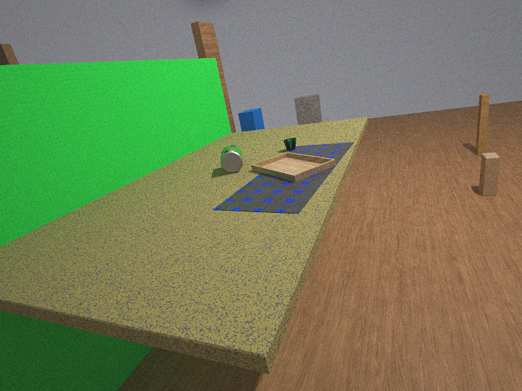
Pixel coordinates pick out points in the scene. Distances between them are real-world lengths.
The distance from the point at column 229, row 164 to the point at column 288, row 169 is 201 mm.
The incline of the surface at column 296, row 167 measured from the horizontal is 0°.
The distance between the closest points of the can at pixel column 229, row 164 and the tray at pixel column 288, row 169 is 30 mm.
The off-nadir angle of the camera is 69°.
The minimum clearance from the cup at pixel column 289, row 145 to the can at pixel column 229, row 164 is 173 mm.
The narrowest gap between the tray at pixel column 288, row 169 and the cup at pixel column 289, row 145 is 89 mm.
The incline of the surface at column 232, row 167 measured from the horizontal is 90°.
